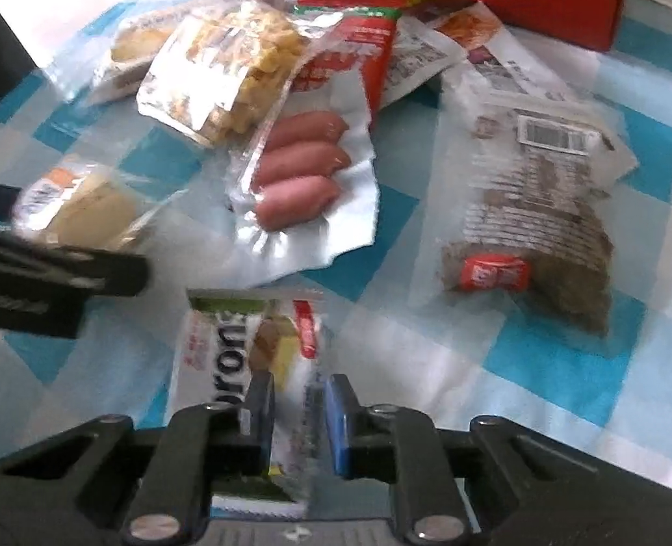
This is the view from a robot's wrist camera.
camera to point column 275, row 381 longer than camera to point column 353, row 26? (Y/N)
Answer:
N
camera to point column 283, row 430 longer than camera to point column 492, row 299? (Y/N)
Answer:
N
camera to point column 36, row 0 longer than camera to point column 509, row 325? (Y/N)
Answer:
Y
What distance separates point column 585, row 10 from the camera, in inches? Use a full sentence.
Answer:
As far as I can tell, point column 585, row 10 is 8.8 inches from the camera.
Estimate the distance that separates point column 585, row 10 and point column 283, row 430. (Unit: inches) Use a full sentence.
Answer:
distance from point column 585, row 10 to point column 283, row 430 is roughly 10.5 inches
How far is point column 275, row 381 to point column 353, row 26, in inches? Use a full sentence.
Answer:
The distance from point column 275, row 381 to point column 353, row 26 is 7.0 inches.
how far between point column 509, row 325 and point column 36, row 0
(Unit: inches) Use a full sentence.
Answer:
Measured in 3D, the distance from point column 509, row 325 to point column 36, row 0 is 75.1 inches.
